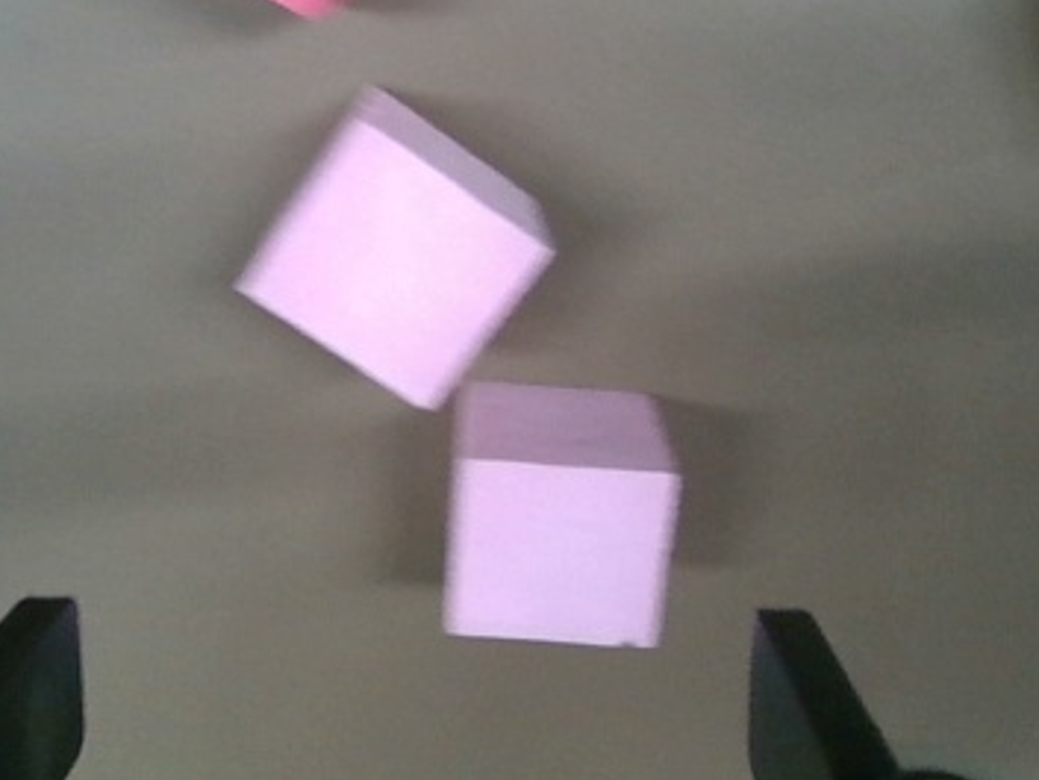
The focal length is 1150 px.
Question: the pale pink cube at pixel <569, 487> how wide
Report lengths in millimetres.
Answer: The pale pink cube at pixel <569, 487>: about 67 millimetres.

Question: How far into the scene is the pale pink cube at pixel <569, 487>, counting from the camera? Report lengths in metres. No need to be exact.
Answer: 0.33 metres, roughly.

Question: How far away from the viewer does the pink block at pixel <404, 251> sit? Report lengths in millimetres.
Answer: 313 millimetres.

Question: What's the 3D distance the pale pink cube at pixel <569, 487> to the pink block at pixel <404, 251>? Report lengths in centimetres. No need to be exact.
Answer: Approximately 8 centimetres.

